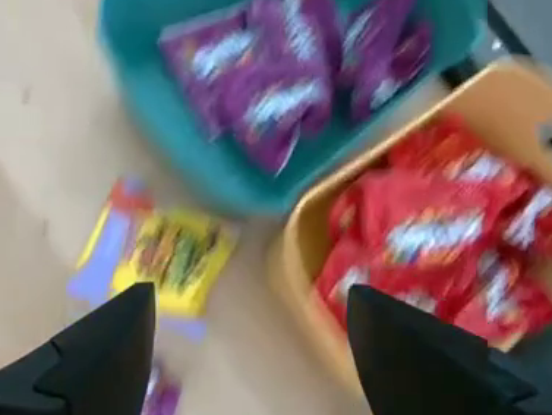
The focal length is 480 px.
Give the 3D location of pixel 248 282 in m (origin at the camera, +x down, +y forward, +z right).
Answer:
(0.046, 0.296, -0.018)

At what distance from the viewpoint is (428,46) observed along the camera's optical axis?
317mm

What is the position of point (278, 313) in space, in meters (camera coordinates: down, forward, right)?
(0.066, 0.298, 0.001)

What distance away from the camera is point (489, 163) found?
1.045 ft

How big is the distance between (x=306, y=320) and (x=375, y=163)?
4.30 inches

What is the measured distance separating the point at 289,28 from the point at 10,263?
234mm

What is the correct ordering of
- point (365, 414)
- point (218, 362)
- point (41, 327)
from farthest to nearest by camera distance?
point (365, 414), point (218, 362), point (41, 327)

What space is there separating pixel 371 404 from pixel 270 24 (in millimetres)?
280

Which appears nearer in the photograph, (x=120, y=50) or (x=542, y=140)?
(x=120, y=50)

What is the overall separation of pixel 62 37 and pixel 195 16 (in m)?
0.087

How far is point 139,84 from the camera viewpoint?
29.5 centimetres

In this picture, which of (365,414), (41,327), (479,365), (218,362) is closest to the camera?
(479,365)

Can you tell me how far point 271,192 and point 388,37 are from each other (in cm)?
12.0

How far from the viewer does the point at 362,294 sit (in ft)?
0.335

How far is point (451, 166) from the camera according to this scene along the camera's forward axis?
0.997 feet

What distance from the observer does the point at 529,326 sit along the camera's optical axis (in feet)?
0.955

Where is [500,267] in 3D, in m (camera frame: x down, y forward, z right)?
(0.037, 0.313, 0.136)

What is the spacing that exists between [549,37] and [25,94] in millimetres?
1850

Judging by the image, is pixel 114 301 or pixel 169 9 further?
pixel 169 9

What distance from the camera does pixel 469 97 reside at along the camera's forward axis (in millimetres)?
321

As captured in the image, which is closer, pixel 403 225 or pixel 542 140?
pixel 403 225

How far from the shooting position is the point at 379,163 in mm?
301

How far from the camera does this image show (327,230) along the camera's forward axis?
0.301 meters
